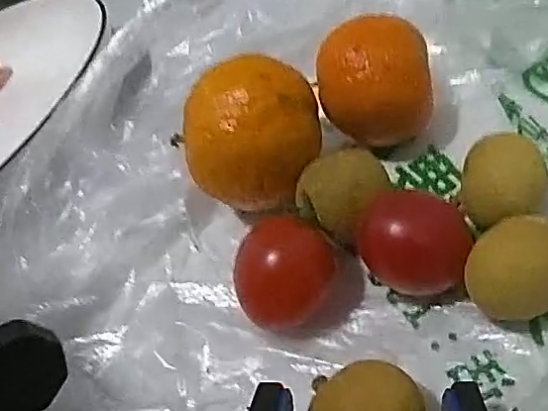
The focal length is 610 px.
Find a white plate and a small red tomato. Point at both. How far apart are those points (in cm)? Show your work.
White plate: at (46, 40), depth ≈ 27.2 cm
Small red tomato: at (414, 241), depth ≈ 14.2 cm
Difference across the image ≈ 20.3 cm
Depth difference = 27.2 − 14.2 = 13.0 cm
Straight-line distance = √(difference across the image² + depth difference²) = √(20.3² + 13.0²) = 24.1 cm
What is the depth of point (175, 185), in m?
0.186
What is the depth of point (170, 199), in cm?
18.6
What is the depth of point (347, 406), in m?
0.120
